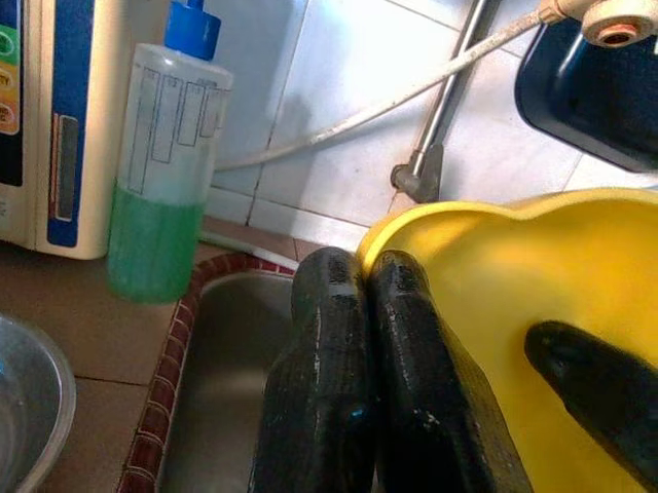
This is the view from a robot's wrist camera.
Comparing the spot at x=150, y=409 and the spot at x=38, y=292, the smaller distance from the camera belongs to the spot at x=150, y=409.
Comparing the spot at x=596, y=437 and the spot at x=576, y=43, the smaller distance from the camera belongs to the spot at x=596, y=437.
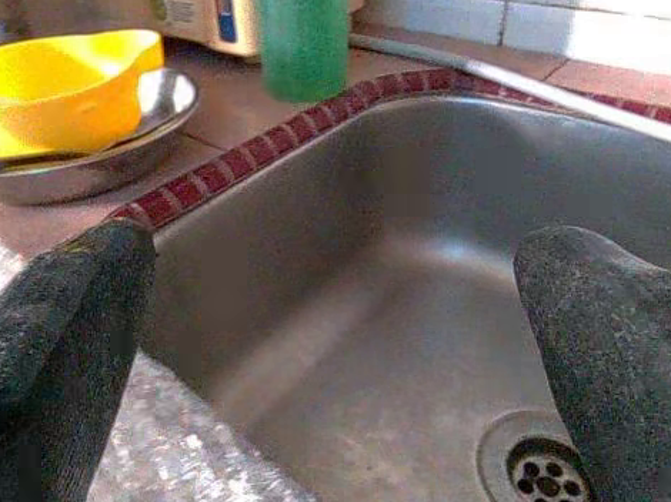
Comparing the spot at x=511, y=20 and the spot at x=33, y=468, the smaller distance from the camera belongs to the spot at x=33, y=468.
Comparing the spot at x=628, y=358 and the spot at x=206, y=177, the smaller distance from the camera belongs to the spot at x=628, y=358.
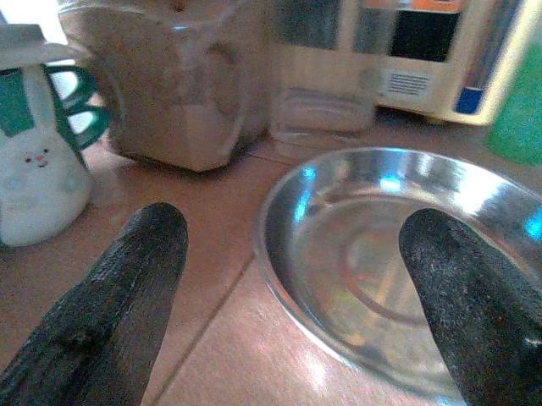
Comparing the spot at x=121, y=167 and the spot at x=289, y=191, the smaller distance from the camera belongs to the spot at x=289, y=191.
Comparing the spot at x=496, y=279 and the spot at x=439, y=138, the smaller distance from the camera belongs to the spot at x=496, y=279.
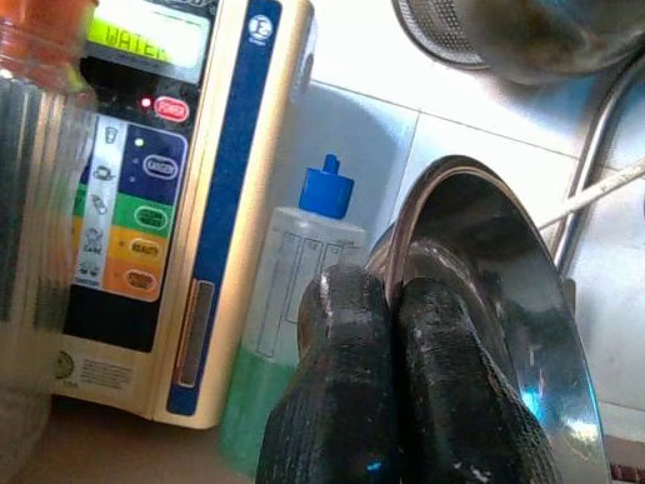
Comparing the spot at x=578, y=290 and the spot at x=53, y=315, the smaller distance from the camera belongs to the spot at x=53, y=315.
